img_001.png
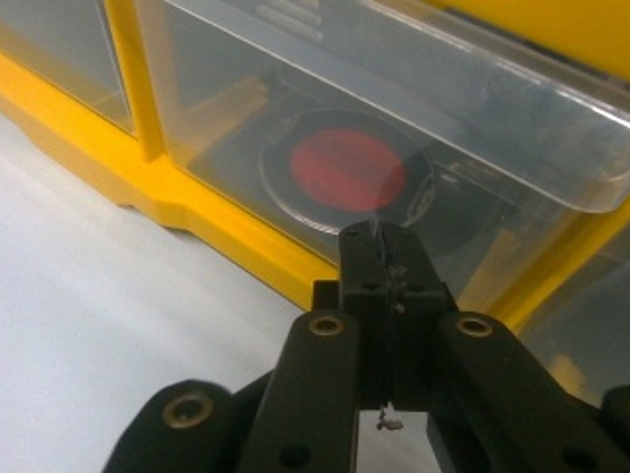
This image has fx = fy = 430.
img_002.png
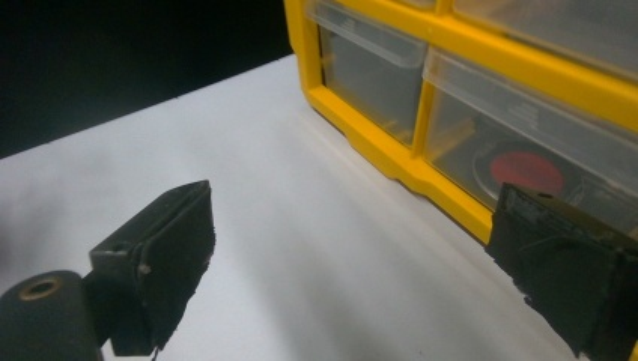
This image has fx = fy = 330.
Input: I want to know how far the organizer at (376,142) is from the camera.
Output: 24.6cm.
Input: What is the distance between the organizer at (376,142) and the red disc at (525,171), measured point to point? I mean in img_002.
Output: 10.7cm.
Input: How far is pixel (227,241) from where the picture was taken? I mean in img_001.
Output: 14.2cm.
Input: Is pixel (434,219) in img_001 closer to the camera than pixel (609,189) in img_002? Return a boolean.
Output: True
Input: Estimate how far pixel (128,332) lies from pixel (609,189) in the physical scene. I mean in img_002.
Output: 16.7cm.
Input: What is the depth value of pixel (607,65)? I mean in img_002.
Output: 11.4cm.
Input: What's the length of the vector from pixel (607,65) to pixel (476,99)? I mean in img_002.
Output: 4.8cm.
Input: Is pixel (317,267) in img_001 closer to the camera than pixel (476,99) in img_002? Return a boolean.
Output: True
